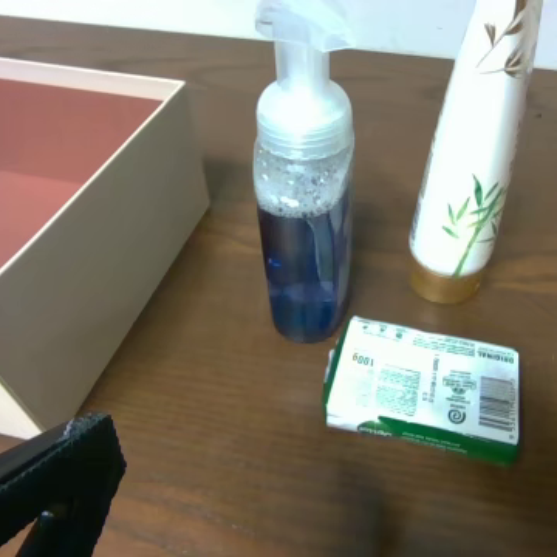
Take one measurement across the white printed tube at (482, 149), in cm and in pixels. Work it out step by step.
True span ≈ 3.9 cm
Edges: (434, 138), (514, 157)
Apparent span = √((514 − 434)² + (157 − 138)²) = 82 px
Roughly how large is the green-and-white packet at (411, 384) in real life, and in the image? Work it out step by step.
True span ≈ 8.8 cm
Edges: (330, 367), (519, 408)
Apparent span = √((519 − 330)² + (408 − 367)²) = 193 px
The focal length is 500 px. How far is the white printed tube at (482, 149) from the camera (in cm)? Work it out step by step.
Distance = focal length × true span ÷ apparent span = 500 × 3.9 ÷ 82 = 23.8 cm
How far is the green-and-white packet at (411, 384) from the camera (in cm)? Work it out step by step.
Distance = focal length × true span ÷ apparent span = 500 × 8.8 ÷ 193 = 22.8 cm
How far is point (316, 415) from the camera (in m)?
0.249
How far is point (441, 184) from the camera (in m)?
0.251
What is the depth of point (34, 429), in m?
0.221
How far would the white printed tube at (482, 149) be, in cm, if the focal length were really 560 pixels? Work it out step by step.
Distance = focal length × true span ÷ apparent span = 560 × 3.9 ÷ 82 = 26.6 cm
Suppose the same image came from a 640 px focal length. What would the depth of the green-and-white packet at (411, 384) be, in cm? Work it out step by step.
Distance = focal length × true span ÷ apparent span = 640 × 8.8 ÷ 193 = 29.2 cm
